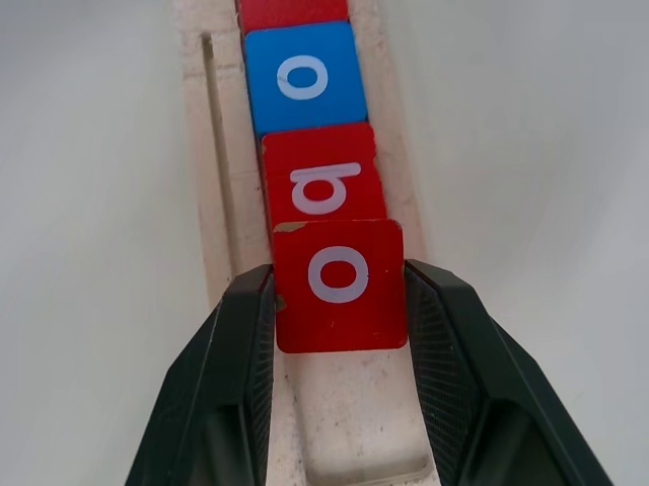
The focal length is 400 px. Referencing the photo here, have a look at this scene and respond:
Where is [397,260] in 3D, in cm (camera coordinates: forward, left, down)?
(9.3, -1.8, 0.4)

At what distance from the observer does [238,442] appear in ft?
0.200

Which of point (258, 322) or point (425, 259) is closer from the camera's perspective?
point (258, 322)

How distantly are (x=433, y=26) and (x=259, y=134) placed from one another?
0.061 meters

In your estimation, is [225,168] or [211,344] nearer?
[211,344]

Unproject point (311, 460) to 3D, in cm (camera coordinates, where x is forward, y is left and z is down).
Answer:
(10.1, 0.2, 5.5)

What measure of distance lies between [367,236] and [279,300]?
0.083 ft

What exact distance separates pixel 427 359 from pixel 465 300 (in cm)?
1.6

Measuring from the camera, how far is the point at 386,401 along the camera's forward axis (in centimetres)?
10.3

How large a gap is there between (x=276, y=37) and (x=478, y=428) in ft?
0.354

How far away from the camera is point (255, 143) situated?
4.43 inches

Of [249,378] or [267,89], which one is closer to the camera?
[249,378]

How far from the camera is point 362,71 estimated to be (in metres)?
0.112

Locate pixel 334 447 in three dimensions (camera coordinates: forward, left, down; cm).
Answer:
(10.1, -0.4, 5.2)

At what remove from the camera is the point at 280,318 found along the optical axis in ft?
0.307

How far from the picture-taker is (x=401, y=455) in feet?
0.331

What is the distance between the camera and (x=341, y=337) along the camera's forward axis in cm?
9.4

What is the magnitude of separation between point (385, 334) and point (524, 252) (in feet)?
0.156

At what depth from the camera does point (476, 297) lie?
73mm

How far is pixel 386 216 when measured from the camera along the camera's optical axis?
106 millimetres

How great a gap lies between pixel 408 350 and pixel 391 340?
1.3 cm
